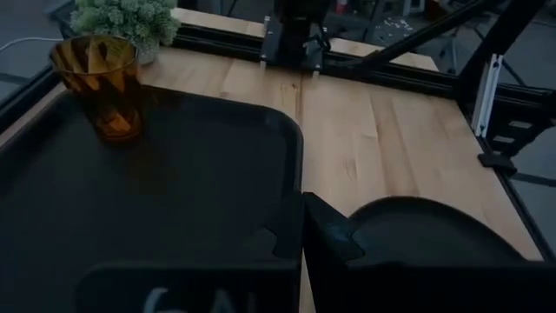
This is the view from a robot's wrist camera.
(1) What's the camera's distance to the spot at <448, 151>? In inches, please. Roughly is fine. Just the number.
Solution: 19
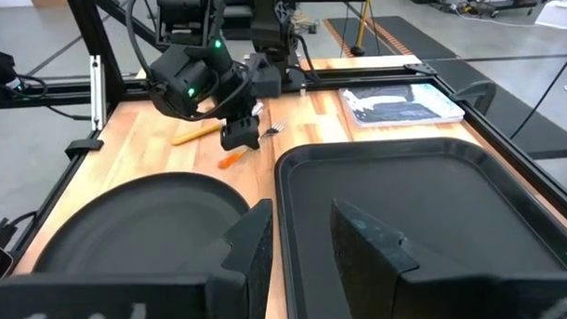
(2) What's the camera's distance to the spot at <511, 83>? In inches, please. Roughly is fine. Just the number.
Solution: 102
